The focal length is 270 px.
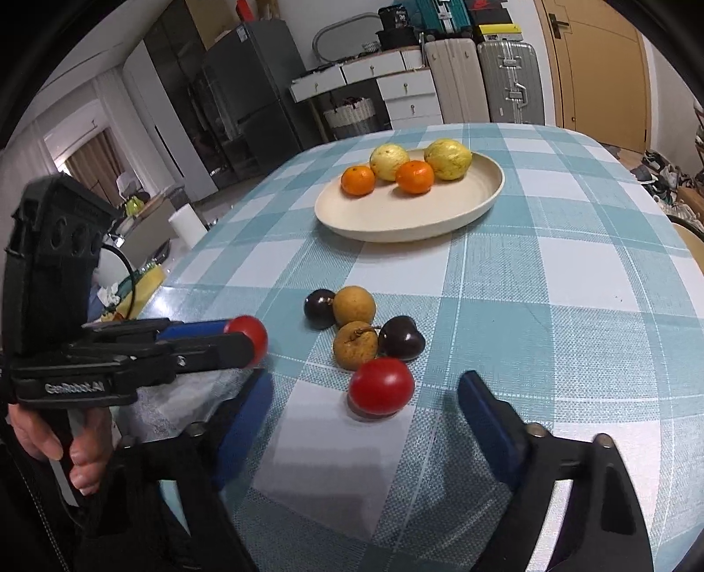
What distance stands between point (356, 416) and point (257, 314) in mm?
131

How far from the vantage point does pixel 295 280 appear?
0.762 feet

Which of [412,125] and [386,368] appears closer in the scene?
[386,368]

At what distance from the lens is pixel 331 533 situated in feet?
0.314

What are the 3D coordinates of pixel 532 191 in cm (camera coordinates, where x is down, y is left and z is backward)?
(-11.9, -17.5, -22.5)

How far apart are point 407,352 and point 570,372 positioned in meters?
0.094

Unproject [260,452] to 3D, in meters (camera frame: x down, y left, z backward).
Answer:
(0.088, 0.062, -0.135)

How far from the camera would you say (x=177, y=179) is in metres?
2.443

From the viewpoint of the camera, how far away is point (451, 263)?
0.191 metres

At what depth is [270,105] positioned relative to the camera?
150.3 centimetres

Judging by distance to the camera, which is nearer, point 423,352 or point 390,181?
point 423,352

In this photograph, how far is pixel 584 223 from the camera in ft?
0.572

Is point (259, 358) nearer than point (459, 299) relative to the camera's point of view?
Yes

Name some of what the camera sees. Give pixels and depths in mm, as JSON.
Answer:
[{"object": "cream plate", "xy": [396, 217], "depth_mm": 247}]

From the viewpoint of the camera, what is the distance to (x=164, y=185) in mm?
2362

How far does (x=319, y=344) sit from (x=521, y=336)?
0.128 m

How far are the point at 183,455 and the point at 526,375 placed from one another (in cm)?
15.3

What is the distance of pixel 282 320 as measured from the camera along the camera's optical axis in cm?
20.4
